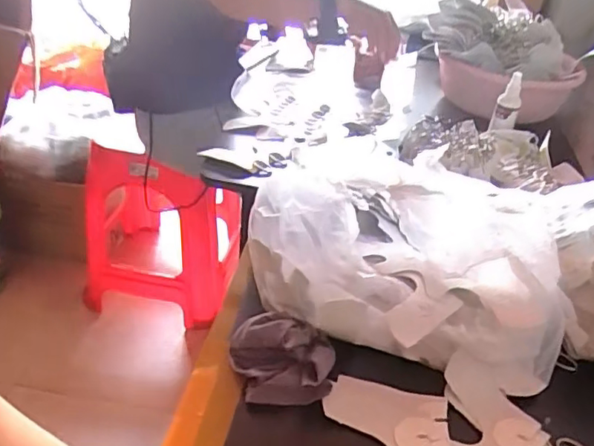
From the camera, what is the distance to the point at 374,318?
0.528 metres

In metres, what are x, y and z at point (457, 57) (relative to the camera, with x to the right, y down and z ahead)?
(0.298, -0.307, 1.053)

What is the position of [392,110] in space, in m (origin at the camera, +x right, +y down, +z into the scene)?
(0.175, -0.206, 1.041)

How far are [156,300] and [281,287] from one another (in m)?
1.074

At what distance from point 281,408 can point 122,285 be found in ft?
3.457

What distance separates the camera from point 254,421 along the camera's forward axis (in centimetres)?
48.1

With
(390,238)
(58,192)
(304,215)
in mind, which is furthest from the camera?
(58,192)

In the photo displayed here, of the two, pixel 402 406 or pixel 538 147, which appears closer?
pixel 402 406

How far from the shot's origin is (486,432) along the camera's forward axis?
18.79 inches

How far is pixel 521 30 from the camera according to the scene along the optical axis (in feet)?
3.560

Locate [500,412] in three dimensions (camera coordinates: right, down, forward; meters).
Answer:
(0.180, 0.167, 0.497)

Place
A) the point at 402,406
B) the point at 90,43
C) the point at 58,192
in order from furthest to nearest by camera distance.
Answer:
the point at 90,43
the point at 58,192
the point at 402,406

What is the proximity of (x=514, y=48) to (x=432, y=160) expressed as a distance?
21.70 inches

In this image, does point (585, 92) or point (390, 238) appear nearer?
point (390, 238)

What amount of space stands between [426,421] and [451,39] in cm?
84.3

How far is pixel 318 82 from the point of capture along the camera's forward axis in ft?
3.756

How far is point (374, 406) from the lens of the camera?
492mm

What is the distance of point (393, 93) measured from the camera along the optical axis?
1221 mm

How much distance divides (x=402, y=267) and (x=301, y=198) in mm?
128

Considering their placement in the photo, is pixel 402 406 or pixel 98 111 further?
pixel 98 111

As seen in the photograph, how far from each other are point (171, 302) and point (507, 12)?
1.057 meters

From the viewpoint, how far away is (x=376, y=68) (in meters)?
1.144

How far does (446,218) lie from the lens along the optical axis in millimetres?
589
